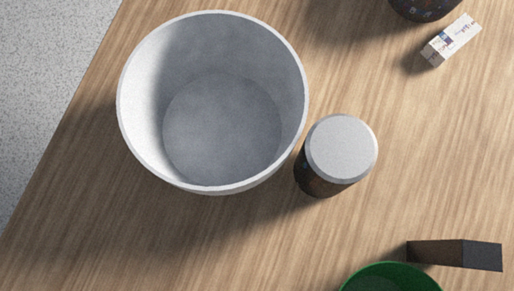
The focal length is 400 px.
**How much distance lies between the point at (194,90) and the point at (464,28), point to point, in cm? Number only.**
34.3

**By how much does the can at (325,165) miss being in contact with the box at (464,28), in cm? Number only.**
16.9

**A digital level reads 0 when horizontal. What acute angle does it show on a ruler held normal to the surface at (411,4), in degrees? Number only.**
4

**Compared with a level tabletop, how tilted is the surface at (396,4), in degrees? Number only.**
83

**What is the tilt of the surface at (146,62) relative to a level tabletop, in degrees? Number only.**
88

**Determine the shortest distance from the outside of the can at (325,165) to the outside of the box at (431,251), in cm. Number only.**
9.1

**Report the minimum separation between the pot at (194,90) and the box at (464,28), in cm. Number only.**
18.6

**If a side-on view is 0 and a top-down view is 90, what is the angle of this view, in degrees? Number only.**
76

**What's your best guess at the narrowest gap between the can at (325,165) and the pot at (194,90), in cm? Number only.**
0.5

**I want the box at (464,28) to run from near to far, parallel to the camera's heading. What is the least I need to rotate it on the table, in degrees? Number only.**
49

